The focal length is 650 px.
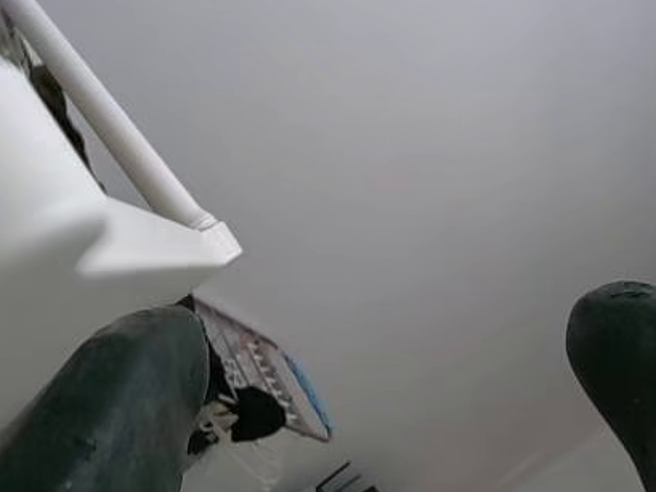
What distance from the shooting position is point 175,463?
0.08 m

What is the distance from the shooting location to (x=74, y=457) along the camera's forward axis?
0.06 m

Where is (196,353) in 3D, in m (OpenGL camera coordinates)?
(-0.020, -0.016, -0.099)

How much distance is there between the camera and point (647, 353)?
7.9 cm

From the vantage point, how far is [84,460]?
0.06m

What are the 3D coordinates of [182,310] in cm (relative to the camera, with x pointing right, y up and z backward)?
(-2.2, -1.0, -10.0)

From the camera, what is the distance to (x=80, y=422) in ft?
0.21

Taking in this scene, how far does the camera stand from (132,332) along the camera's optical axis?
84 mm

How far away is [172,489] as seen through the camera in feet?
0.26

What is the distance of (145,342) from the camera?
83 millimetres

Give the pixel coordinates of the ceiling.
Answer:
(438,129)
